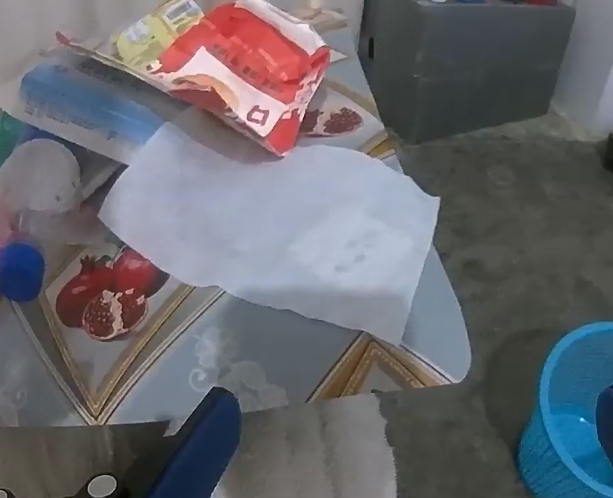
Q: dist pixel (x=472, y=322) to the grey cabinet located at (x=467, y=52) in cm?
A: 68.8 cm
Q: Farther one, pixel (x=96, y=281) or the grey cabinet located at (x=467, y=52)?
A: the grey cabinet located at (x=467, y=52)
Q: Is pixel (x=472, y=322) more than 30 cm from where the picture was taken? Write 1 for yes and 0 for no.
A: 1
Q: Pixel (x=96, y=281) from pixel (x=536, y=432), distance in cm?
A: 50.1 cm
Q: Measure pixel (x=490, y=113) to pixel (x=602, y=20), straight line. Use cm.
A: 47.5 cm
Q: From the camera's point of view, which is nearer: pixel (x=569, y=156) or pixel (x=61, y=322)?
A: pixel (x=61, y=322)
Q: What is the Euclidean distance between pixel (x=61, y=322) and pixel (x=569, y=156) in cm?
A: 125.6 cm
